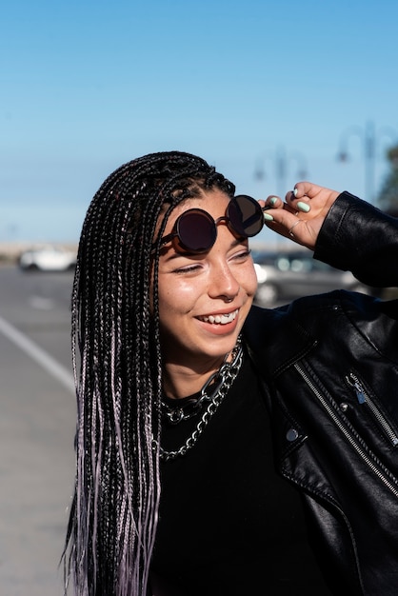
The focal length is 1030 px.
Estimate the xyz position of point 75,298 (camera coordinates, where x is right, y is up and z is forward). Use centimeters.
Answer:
(-29, 0, 247)

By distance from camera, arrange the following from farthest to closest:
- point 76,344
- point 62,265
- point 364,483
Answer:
point 62,265 → point 76,344 → point 364,483

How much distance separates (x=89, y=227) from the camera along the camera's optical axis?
7.91 ft

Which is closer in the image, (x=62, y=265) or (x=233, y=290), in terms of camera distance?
(x=233, y=290)

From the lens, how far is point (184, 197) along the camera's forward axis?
7.58ft

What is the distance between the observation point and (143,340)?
2.33 m

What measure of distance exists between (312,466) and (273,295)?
982 inches

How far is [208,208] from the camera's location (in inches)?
90.8

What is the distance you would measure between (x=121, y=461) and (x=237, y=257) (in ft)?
1.71

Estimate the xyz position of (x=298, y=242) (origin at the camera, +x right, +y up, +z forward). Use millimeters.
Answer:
(247, 138, 2562)

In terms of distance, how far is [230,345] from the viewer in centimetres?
225

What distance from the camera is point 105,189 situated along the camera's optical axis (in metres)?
2.41

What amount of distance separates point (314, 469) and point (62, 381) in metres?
9.75

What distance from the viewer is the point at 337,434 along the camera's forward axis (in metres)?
2.11

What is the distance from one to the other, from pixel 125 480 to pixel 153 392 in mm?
216

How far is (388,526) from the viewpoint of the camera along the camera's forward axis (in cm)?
202

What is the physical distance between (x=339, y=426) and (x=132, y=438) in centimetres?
49

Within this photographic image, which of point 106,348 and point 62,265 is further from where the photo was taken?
point 62,265

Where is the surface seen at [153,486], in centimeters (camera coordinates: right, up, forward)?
(-10, -42, 229)

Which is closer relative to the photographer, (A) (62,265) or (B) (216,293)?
(B) (216,293)

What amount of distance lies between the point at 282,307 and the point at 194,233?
0.45 meters

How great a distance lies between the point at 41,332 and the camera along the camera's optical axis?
696 inches

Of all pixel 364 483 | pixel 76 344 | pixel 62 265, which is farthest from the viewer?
pixel 62 265
